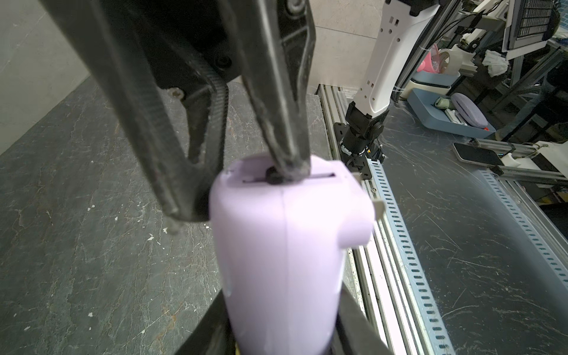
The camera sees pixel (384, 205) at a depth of 47.1 cm.
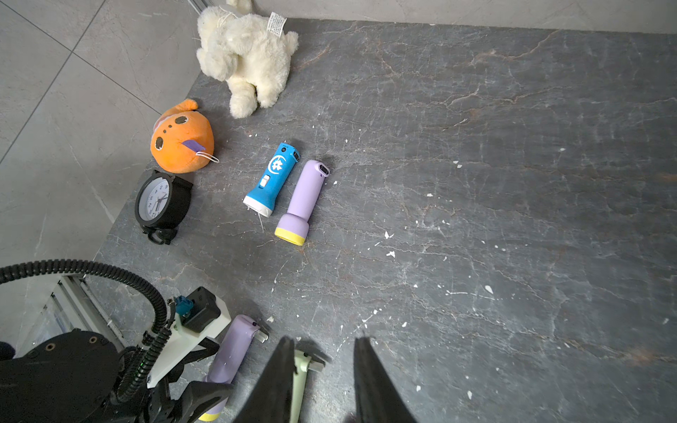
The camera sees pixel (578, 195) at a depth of 25.8 cm.
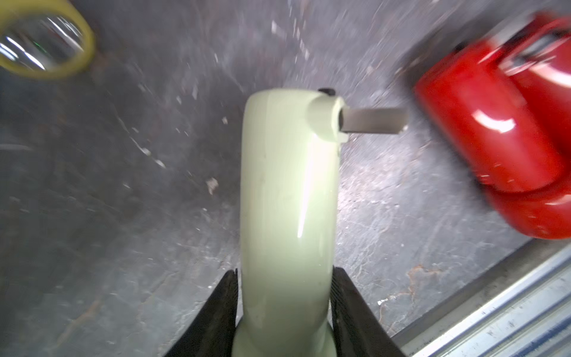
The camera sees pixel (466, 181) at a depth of 15.1 cm.
